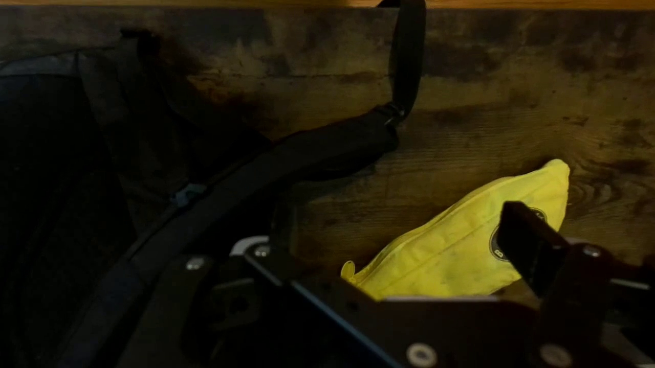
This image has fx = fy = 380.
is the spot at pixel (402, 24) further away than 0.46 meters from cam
nope
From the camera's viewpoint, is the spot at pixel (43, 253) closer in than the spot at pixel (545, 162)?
yep
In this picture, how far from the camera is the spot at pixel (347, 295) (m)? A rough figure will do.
~0.09 meters
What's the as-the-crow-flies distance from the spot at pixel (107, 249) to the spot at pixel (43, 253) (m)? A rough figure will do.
~0.04 meters
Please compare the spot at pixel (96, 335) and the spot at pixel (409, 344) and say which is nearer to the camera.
the spot at pixel (409, 344)
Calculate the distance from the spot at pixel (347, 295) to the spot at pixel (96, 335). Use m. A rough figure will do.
~0.16 meters
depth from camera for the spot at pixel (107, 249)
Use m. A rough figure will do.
~0.25 meters
